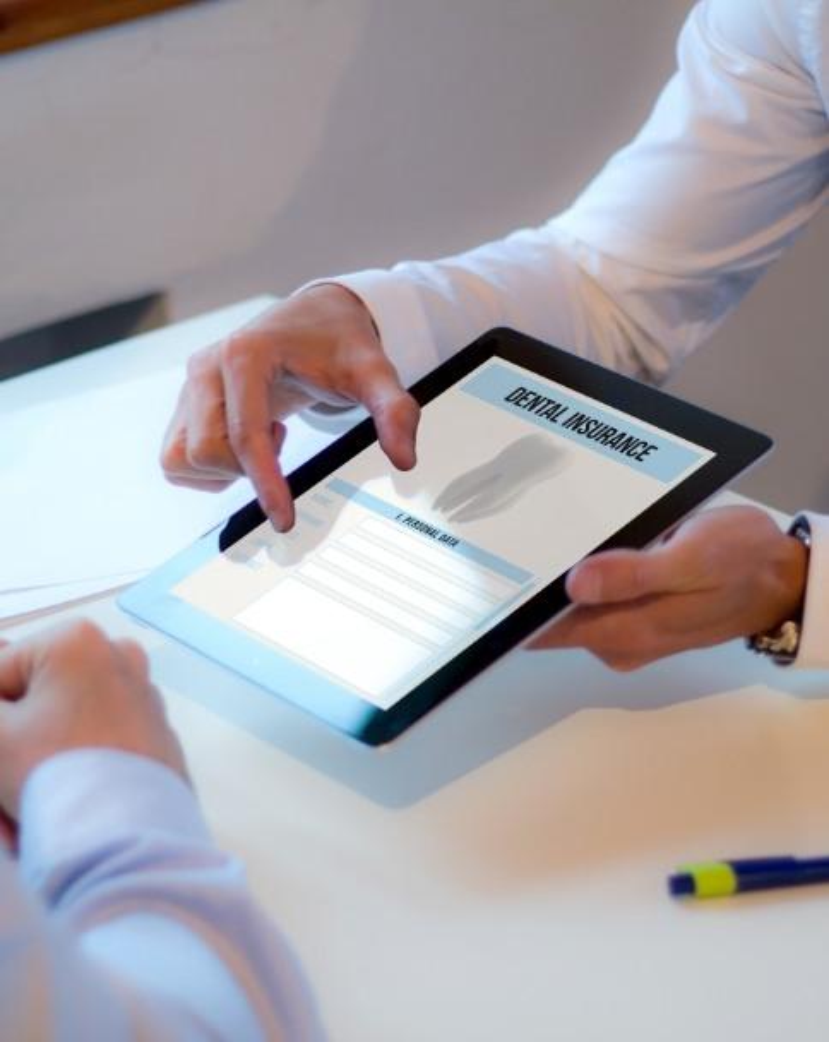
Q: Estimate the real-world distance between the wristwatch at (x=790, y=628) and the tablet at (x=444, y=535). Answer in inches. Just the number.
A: 6.5
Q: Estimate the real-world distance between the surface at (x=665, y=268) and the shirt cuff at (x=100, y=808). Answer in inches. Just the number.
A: 23.8
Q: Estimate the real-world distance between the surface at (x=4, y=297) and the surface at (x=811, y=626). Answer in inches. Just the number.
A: 27.0
